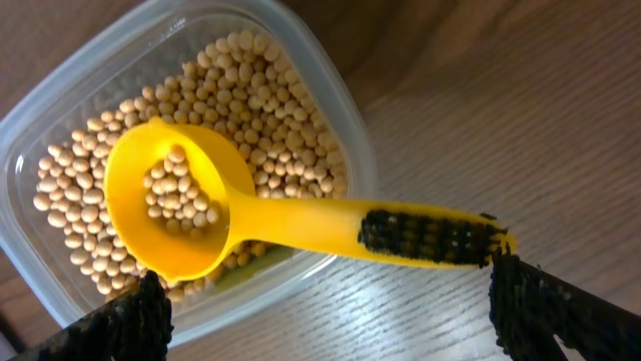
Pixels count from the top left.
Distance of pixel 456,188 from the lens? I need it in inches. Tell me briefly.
In this image, the depth of pixel 456,188 is roughly 7 inches.
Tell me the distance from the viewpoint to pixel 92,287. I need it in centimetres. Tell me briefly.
Relative to the camera, pixel 92,287 sits at a depth of 16 centimetres.
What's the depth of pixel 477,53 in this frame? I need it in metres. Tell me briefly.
In camera coordinates, pixel 477,53 has a depth of 0.16 metres.
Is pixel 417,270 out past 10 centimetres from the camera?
yes
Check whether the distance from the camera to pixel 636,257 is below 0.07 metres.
no
